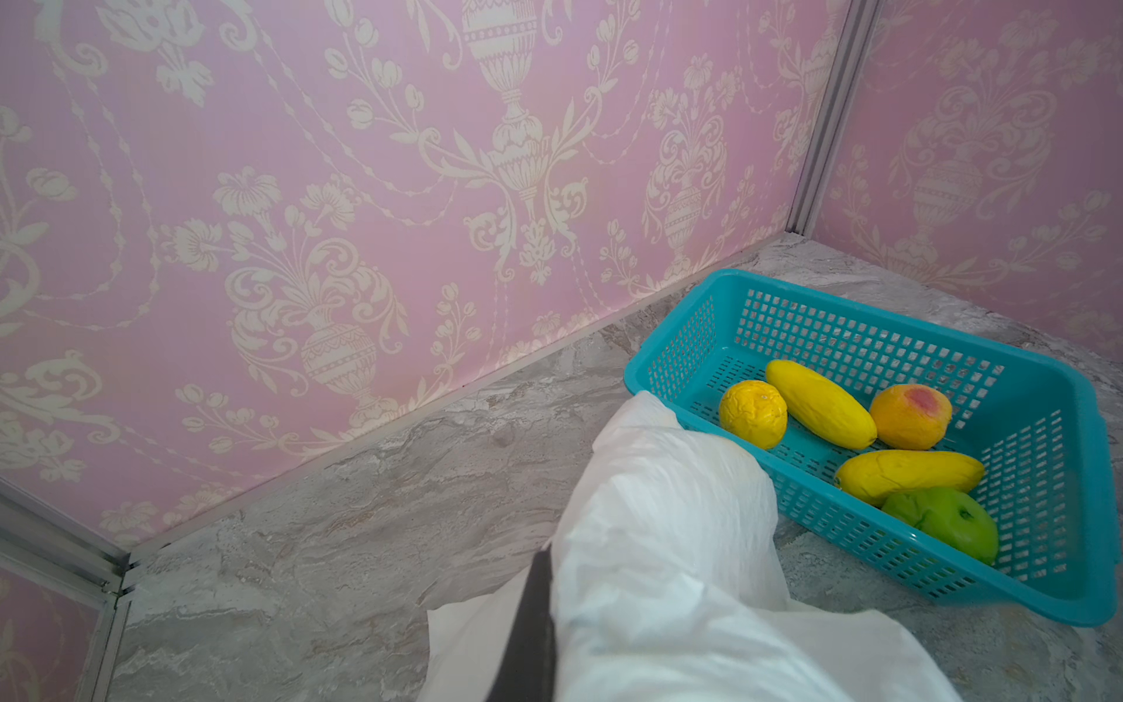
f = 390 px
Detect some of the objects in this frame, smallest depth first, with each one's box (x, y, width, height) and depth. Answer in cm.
green apple: [882, 487, 117, 78], 32.7 cm
yellow round fruit: [869, 384, 83, 66], 42.1 cm
yellow round fruit: [719, 380, 68, 69], 44.0 cm

